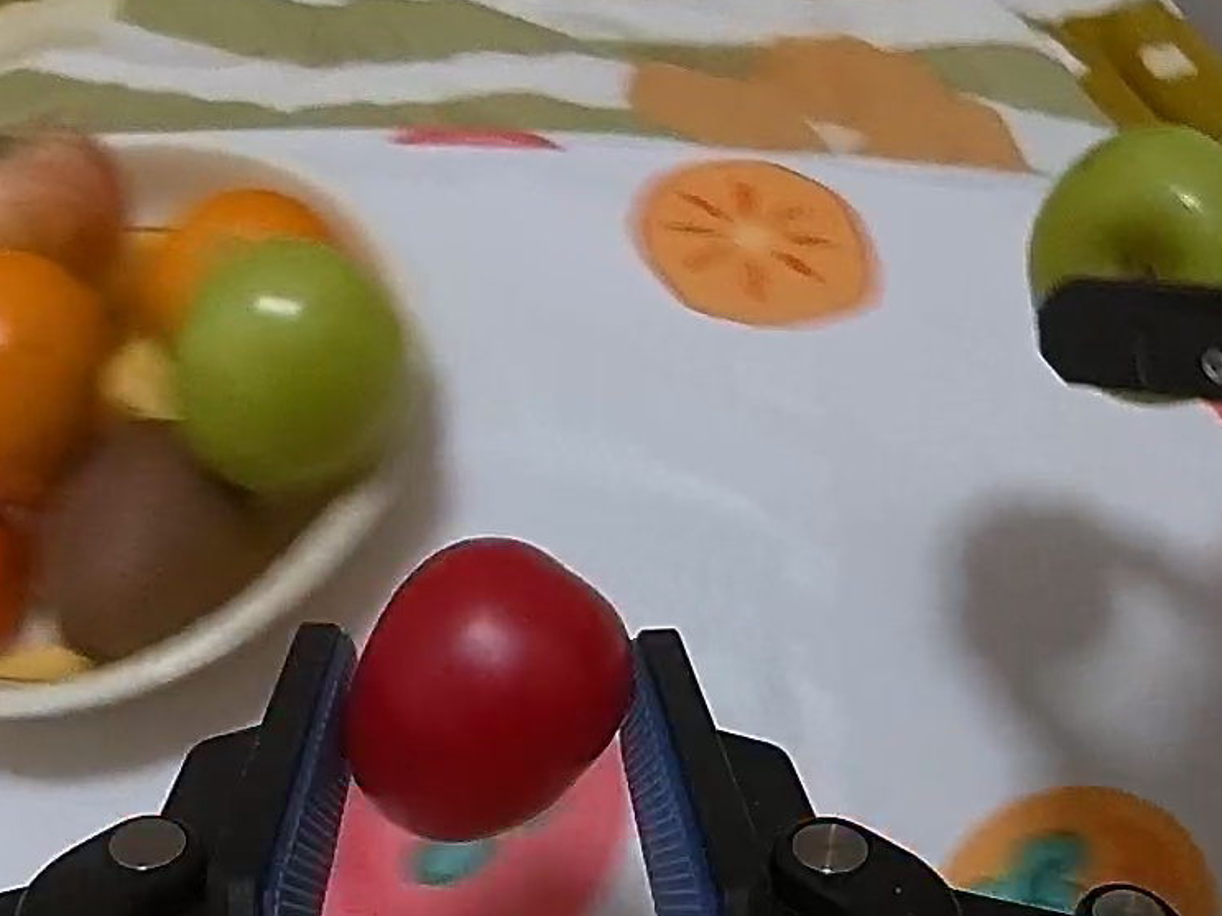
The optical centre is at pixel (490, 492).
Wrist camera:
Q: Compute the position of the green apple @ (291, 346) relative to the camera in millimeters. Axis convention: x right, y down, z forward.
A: -41, -10, 204
